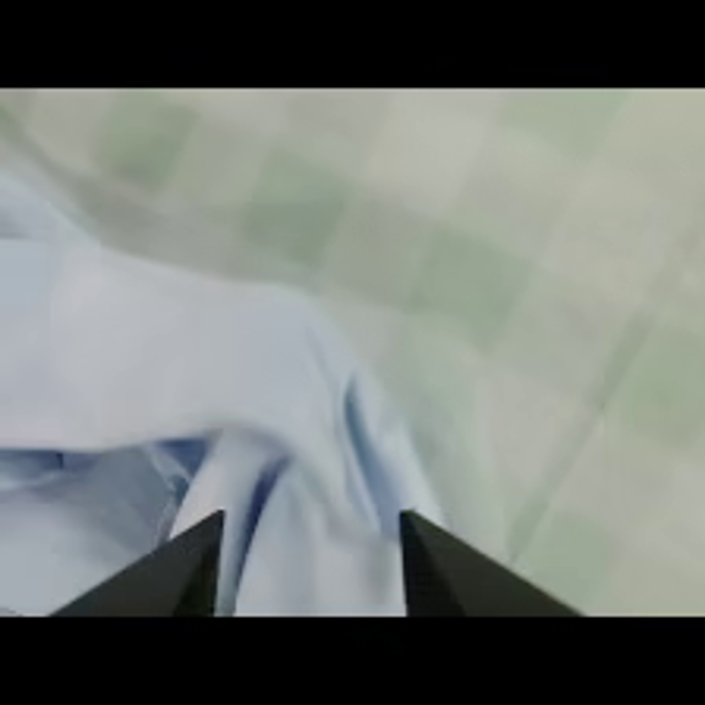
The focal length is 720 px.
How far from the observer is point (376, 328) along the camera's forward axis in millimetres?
296

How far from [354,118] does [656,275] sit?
129mm

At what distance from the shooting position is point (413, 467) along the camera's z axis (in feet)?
0.968

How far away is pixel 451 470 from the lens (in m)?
0.295

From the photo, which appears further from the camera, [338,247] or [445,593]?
[338,247]

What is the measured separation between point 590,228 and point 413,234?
2.57 inches

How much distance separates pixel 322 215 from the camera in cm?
29.7

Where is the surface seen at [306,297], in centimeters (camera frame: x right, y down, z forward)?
(0.0, -4.0, 30.3)

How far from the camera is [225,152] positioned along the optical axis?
30.6cm

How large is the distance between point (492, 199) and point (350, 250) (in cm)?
5.8

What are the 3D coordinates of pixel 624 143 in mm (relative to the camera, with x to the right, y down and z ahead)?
(114, -89, 259)

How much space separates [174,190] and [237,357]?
8.7 cm

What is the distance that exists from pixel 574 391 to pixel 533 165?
8.7 cm

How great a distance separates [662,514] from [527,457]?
0.172 feet

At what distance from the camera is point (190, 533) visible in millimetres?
174

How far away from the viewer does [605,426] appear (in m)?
0.275

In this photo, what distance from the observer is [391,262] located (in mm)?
291

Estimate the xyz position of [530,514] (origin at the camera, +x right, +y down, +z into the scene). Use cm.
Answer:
(8.9, 4.9, 28.8)

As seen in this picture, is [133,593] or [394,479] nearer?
[133,593]

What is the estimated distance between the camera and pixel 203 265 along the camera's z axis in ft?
1.033
